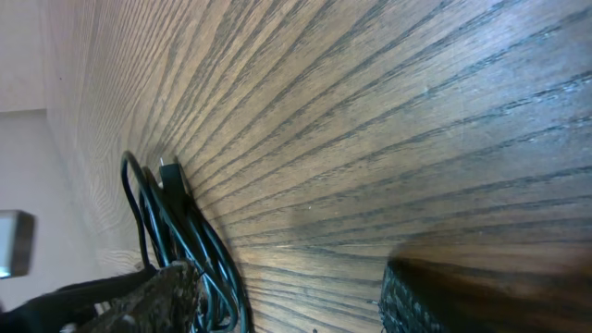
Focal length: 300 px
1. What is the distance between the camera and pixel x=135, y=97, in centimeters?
Seen from the camera, pixel x=135, y=97 lies at a depth of 23.0cm.
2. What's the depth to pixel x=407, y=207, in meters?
Pixel x=407, y=207 sits 0.085m from the camera.
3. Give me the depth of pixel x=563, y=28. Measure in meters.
Measured from the camera, pixel x=563, y=28 is 0.053m away.
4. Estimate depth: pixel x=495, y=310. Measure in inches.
From where the picture was taken, pixel x=495, y=310 is about 2.9in away.
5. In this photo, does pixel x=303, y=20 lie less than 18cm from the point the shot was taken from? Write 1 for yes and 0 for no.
1
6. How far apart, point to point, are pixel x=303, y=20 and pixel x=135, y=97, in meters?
Pixel x=303, y=20 and pixel x=135, y=97 sit about 0.185m from each other.
